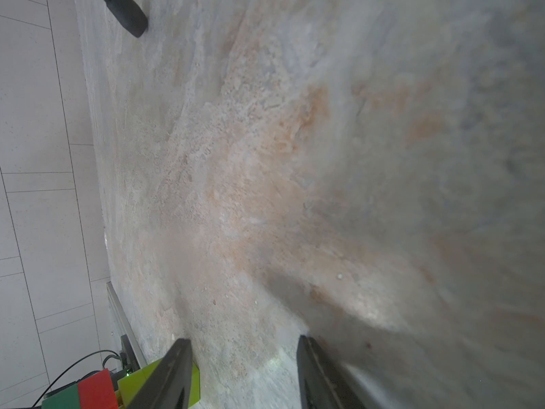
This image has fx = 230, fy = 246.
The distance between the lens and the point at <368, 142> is 0.073 m.
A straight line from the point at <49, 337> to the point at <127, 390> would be 0.639 m long.
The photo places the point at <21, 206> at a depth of 0.455 m.
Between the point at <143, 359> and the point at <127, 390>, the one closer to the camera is the point at <127, 390>.
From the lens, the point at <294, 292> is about 0.099 m away.
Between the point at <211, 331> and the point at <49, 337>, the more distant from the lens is the point at <49, 337>.
